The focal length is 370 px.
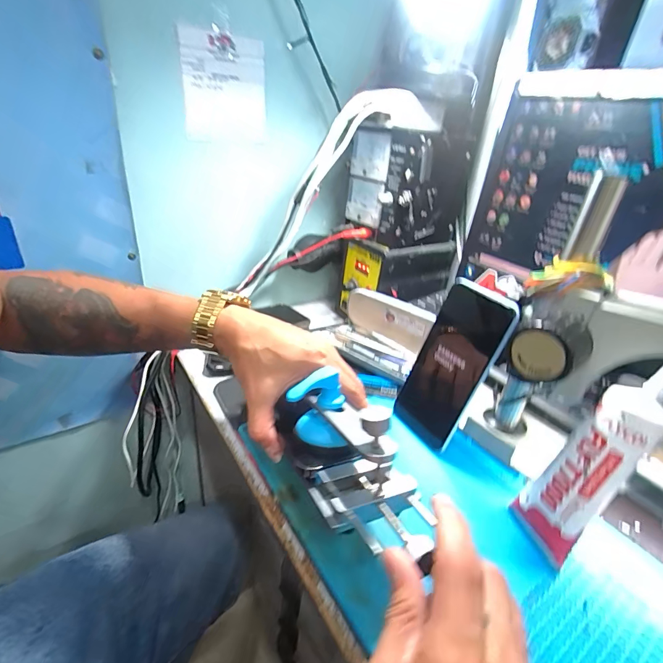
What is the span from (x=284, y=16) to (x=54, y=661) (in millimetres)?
695

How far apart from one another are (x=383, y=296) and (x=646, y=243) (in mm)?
279

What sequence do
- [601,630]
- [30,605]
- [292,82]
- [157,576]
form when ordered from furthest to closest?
[292,82]
[157,576]
[30,605]
[601,630]

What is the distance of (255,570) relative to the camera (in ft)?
2.952

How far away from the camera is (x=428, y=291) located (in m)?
0.598

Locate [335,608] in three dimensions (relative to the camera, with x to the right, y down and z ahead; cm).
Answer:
(0.3, 19.2, 25.7)

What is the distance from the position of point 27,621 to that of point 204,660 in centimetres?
61.0

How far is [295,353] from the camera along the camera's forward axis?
1.028ft

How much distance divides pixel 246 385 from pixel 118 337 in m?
0.138

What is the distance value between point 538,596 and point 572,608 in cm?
2.3

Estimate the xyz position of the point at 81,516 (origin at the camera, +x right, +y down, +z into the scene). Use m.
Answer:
(-0.394, 0.291, 0.586)

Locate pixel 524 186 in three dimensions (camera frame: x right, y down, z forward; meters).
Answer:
(0.233, -0.175, 0.450)

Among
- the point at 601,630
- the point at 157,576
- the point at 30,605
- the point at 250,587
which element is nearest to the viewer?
the point at 601,630

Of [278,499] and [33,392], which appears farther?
[33,392]

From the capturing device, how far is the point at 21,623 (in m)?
0.354

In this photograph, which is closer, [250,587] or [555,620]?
[555,620]

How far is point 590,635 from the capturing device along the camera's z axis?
25.2 centimetres

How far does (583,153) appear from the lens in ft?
1.319

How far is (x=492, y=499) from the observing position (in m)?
0.341

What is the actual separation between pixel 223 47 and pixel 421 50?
0.277 meters

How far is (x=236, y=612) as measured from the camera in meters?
0.864

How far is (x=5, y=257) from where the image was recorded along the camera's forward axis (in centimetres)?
39.1
